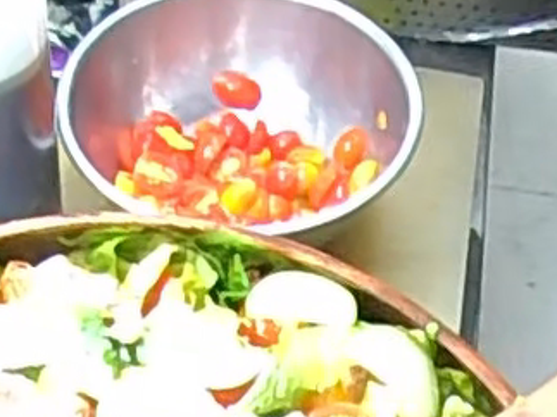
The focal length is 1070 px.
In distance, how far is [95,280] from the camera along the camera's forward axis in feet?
1.59

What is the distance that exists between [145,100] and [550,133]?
1.38 meters

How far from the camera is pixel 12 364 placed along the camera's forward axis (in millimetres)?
441

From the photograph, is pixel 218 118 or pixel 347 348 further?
pixel 218 118

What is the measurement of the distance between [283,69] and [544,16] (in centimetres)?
20.8

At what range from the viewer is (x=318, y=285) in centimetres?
48.2

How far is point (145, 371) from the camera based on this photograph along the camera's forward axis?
442 mm

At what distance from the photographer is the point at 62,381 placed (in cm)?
43.2

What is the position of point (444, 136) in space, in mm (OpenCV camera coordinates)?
(106, -46, 685)

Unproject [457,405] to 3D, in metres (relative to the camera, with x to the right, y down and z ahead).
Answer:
(0.073, 0.080, 0.447)

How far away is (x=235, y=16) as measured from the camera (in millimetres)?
650

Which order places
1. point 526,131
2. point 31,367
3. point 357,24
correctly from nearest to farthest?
1. point 31,367
2. point 357,24
3. point 526,131

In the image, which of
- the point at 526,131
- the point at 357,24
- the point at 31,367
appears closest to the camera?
the point at 31,367

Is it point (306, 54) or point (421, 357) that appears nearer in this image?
point (421, 357)

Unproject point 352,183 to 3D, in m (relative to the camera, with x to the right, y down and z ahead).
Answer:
(0.043, -0.015, 0.619)

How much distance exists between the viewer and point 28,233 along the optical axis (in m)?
0.49

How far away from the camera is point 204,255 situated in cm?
49.9

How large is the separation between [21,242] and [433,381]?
7.59 inches

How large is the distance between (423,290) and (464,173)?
91 mm

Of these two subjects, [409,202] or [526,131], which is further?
[526,131]

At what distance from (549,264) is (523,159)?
0.647 feet

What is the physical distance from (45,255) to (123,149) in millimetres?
142

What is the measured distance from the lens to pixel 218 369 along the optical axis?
438 mm
